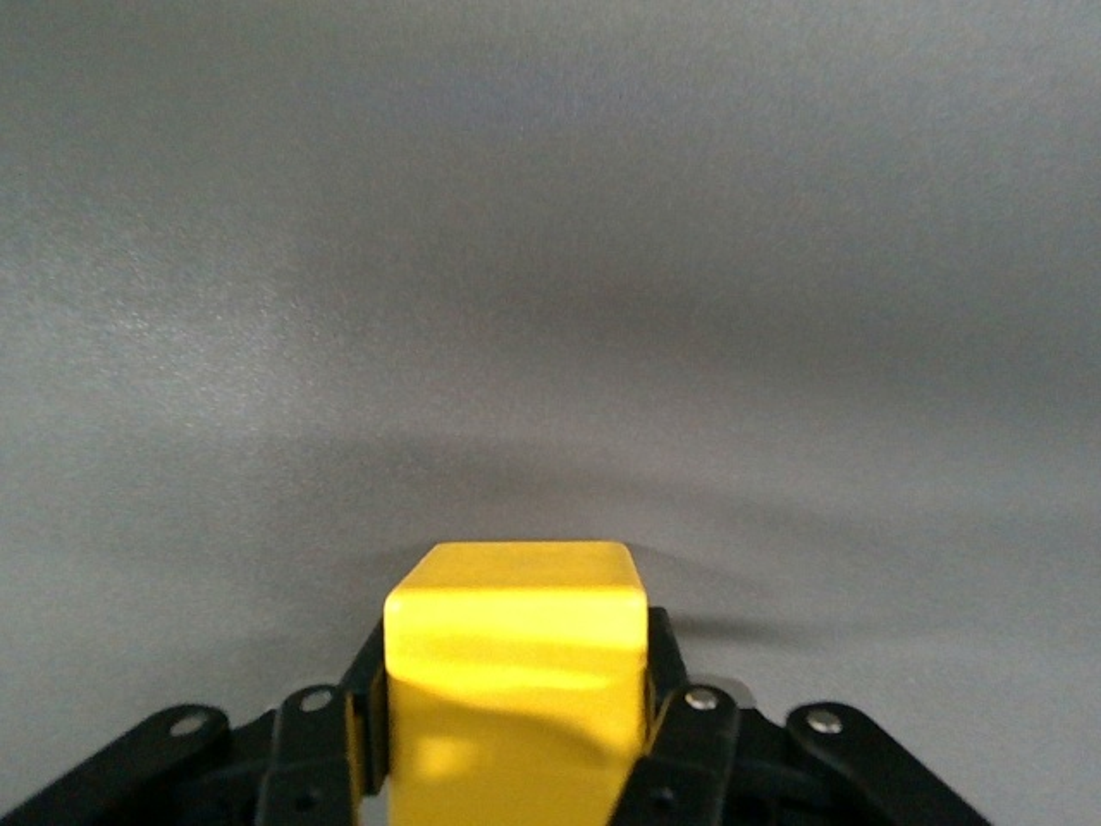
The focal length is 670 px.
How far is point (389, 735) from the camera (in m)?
0.131
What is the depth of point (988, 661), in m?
0.178
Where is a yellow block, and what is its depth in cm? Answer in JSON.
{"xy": [513, 637], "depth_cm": 12.3}
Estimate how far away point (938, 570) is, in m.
0.177
